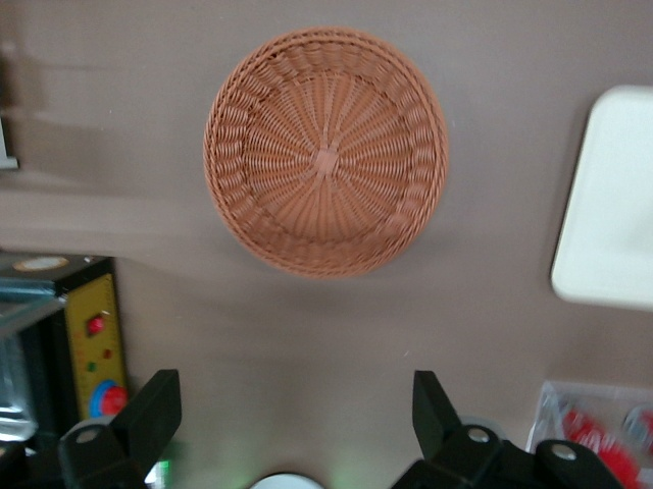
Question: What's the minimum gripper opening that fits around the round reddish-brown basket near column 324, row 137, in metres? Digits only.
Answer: 0.289

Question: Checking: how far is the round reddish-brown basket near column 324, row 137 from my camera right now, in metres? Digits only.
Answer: 0.503

